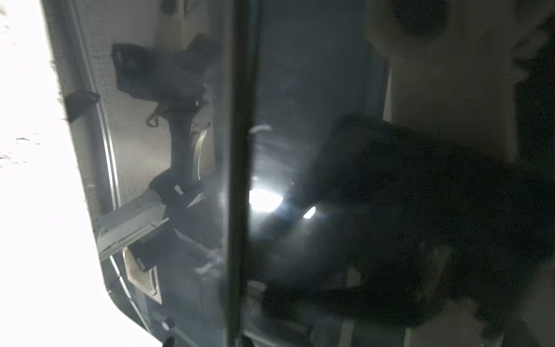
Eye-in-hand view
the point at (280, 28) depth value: 2.5 inches.
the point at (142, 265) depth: 4.2 inches.
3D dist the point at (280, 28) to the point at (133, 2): 1.5 inches.
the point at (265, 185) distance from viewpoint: 3.1 inches.
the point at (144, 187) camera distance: 3.6 inches.
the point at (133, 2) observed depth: 2.8 inches.
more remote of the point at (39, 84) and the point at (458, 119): The point at (39, 84).
